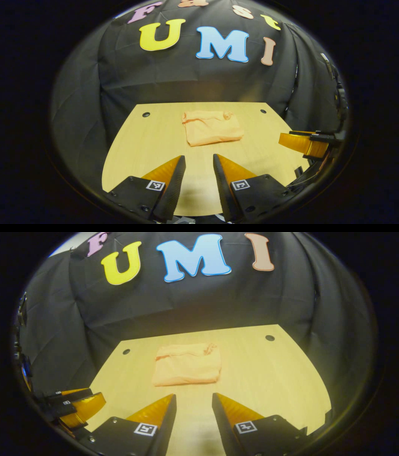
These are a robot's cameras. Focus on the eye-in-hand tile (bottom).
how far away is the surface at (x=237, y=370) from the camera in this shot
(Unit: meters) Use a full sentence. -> Measured from the camera, the surface at (x=237, y=370) is 0.456 meters away.
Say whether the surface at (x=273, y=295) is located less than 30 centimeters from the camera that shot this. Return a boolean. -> False
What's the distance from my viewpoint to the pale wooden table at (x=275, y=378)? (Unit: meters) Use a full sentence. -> The camera is separated from the pale wooden table at (x=275, y=378) by 0.380 meters.
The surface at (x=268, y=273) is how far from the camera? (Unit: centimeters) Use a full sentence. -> The surface at (x=268, y=273) lies at roughly 50.3 centimeters from the camera.
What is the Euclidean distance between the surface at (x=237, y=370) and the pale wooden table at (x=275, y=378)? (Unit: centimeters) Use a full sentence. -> The straight-line distance between the surface at (x=237, y=370) and the pale wooden table at (x=275, y=378) is 16.3 centimeters.
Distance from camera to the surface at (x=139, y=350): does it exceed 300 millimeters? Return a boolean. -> True
